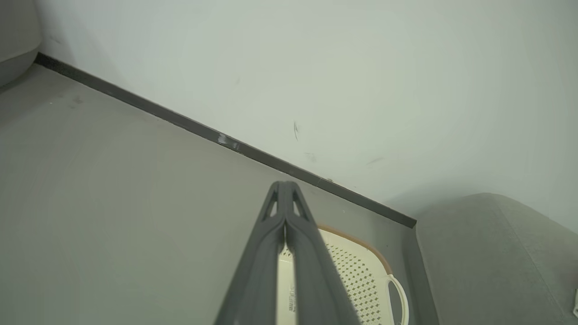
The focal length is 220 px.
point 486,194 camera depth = 20.6 inches
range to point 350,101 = 21.6 inches
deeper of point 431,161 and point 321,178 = Point 321,178
